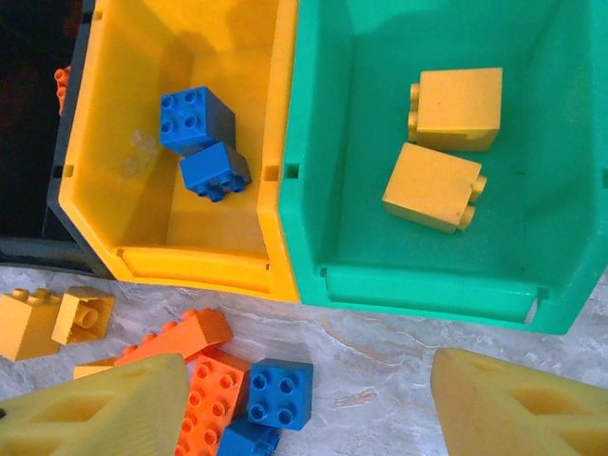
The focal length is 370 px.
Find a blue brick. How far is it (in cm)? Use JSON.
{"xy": [279, 384], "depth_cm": 19.9}
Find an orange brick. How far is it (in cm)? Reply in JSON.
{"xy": [220, 380], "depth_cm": 21.1}
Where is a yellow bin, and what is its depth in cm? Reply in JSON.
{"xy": [155, 233], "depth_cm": 24.6}
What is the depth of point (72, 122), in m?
0.20
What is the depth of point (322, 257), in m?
0.18
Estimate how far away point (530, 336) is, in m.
0.19
